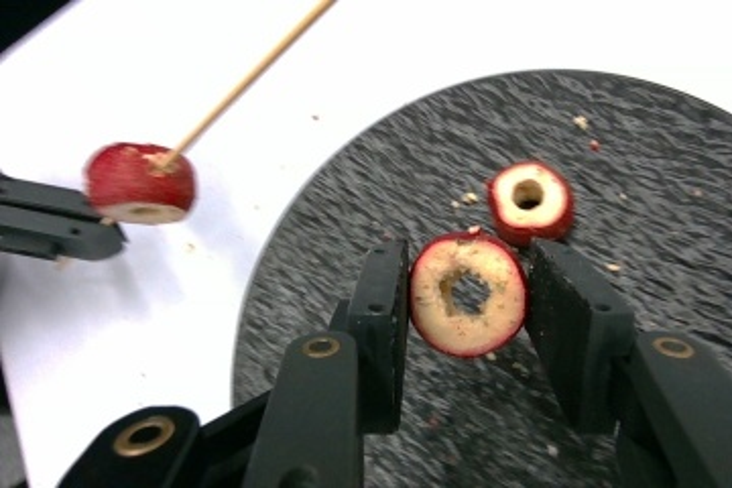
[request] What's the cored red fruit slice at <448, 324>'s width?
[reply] approximately 0.022 m
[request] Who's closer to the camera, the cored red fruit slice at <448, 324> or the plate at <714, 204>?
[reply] the cored red fruit slice
